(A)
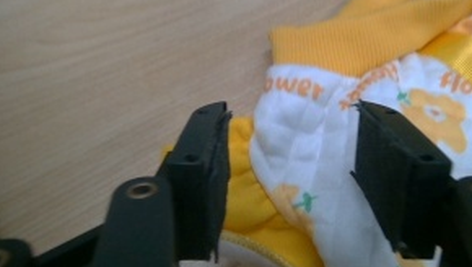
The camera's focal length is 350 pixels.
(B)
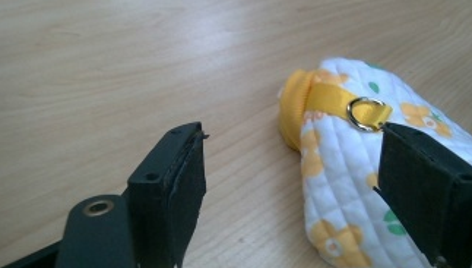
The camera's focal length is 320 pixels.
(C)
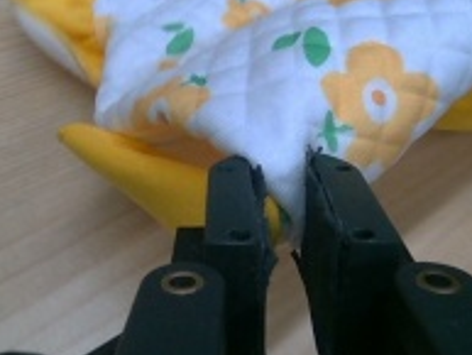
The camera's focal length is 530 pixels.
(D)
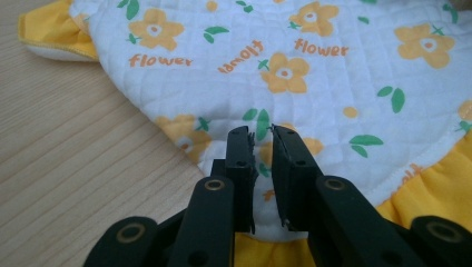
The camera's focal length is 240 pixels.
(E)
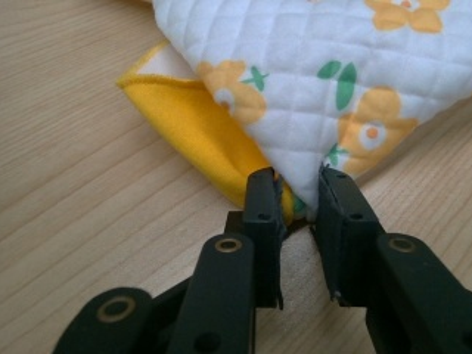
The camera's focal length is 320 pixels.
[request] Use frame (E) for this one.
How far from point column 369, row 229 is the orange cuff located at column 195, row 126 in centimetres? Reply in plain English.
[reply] Measured in 3D, the distance from the orange cuff located at column 195, row 126 to point column 369, row 229 is 5.7 cm.
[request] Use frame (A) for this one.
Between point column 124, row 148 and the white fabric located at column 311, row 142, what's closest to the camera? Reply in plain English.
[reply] Of the white fabric located at column 311, row 142 and point column 124, row 148, the one nearer the lens is the white fabric located at column 311, row 142.
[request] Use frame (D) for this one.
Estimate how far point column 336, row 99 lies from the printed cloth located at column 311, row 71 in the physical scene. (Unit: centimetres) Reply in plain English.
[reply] The straight-line distance between the printed cloth located at column 311, row 71 and point column 336, row 99 is 2.1 cm.
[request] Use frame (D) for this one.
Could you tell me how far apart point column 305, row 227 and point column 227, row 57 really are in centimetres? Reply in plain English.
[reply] The vector from point column 305, row 227 to point column 227, row 57 has a length of 9.6 cm.
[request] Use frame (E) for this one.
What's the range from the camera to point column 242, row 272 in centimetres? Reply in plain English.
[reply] Point column 242, row 272 has a depth from the camera of 6.2 cm.
